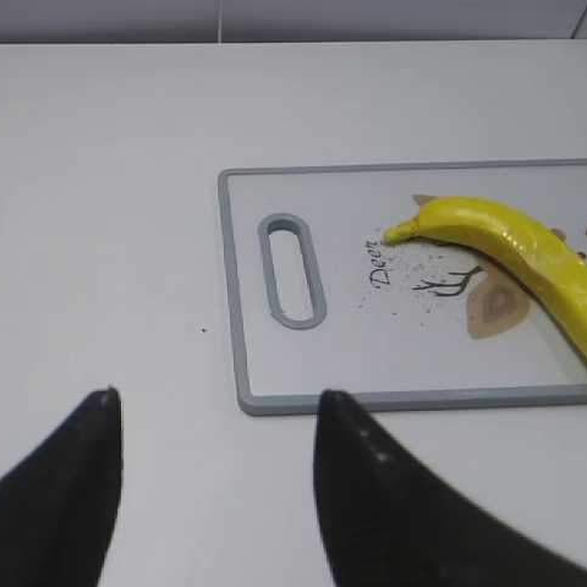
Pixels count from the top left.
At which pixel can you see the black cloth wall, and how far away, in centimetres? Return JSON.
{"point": null, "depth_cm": null}

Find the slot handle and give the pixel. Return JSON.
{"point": [290, 270]}

